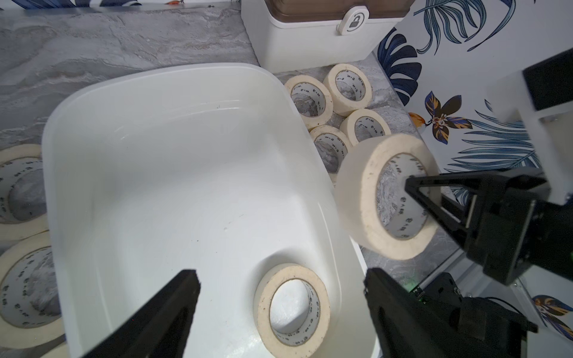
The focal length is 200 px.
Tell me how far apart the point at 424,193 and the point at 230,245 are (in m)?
0.277

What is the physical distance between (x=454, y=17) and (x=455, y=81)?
0.434 feet

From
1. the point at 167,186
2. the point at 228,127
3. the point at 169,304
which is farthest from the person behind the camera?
the point at 228,127

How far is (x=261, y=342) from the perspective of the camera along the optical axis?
300mm

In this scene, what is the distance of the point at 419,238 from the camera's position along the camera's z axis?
0.705ft

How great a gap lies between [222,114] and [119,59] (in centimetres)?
20.5

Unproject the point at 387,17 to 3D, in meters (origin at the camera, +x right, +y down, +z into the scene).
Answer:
(0.216, -0.289, 0.408)

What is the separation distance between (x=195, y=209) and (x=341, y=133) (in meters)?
0.307

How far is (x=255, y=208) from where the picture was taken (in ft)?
1.162

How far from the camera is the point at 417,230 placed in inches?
8.51

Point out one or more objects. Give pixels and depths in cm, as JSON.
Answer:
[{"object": "box", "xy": [155, 155], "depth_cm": 33.4}]

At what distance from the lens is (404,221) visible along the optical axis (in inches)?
8.99

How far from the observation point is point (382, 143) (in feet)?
0.675

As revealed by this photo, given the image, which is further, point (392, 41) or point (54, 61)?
point (392, 41)

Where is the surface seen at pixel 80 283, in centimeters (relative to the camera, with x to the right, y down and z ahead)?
(-20.9, 11.3, 20.8)

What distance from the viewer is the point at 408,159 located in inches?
8.55

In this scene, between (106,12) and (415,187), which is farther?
(106,12)

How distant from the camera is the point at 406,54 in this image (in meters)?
0.568
